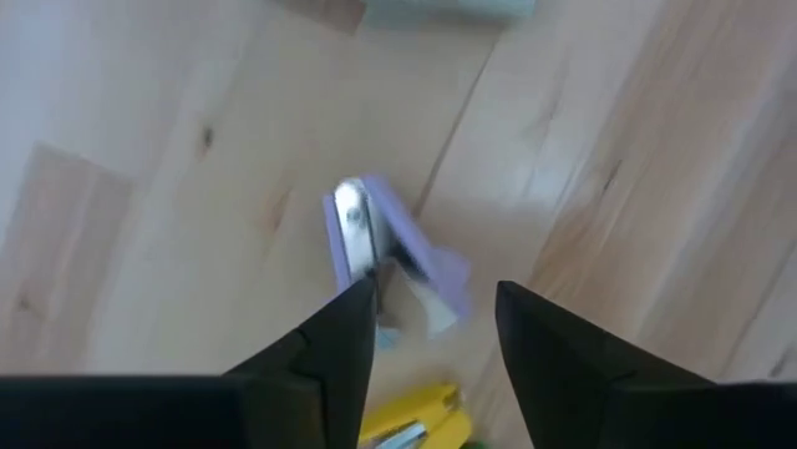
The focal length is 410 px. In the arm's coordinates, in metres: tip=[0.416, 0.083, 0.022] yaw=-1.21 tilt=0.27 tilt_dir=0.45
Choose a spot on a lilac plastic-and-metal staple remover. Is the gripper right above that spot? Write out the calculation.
Lilac plastic-and-metal staple remover: at (375, 232)
Where the gripper would land: (434, 275)
Offset right in the image ≈ -0.019 m
Offset up in the image ≈ 0.014 m
Image right, in the arm's axes = (cos(yaw), sin(yaw)) = (cos(-1.21), sin(-1.21)) = (0.353, -0.936)
Image up, in the arm's axes = (-sin(yaw), cos(yaw)) = (0.936, 0.353)
Move = offset right × image right + offset up × image up = -0.019 × (0.353, -0.936) + 0.014 × (0.936, 0.353) = (0.006, 0.023) m
Target = tip + move = (0.416, 0.083) + (0.006, 0.023) = (0.422, 0.106) m
Length of the move = √(0.006² + 0.023²) = 0.024 m
Lined up (within 0.02 m)? 0.024 ≥ 0.02, so no
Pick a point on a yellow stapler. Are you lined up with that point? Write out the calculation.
Yellow stapler: at (421, 422)
Where the gripper would land: (434, 275)
Offset right in the image ≈ -0.004 m
Offset up in the image ≈ -0.049 m
Image right, in the arm's axes = (cos(yaw), sin(yaw)) = (cos(-1.21), sin(-1.21)) = (0.353, -0.936)
Image up, in the arm's axes = (-sin(yaw), cos(yaw)) = (0.936, 0.353)
Move = offset right × image right + offset up × image up = -0.004 × (0.353, -0.936) + (-0.049) × (0.936, 0.353) = (-0.047, -0.014) m
Target = tip + move = (0.416, 0.083) + (-0.047, -0.014) = (0.369, 0.069) m
Length of the move = √((-0.047)² + (-0.014)²) = 0.049 m
Lined up (within 0.02 m)? 0.049 ≥ 0.02, so no
